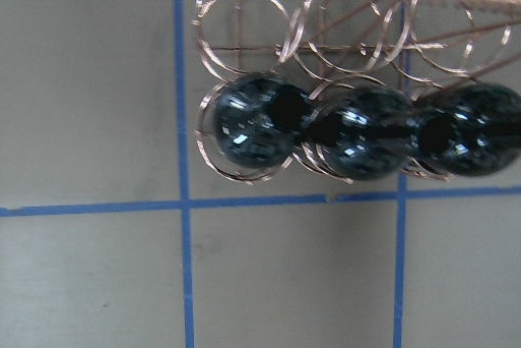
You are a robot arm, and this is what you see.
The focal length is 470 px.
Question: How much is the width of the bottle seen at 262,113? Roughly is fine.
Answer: 67 millimeters

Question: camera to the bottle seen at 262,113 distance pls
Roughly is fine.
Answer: 324 millimeters

